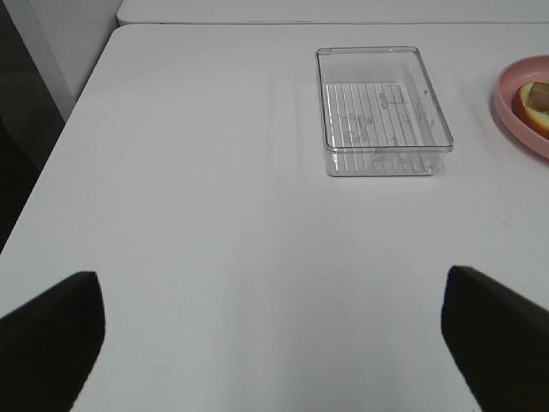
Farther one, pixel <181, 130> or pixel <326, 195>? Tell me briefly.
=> That would be pixel <181, 130>.
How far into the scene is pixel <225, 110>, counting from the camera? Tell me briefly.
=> That's 553 millimeters.
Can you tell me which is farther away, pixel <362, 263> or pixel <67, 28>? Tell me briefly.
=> pixel <67, 28>
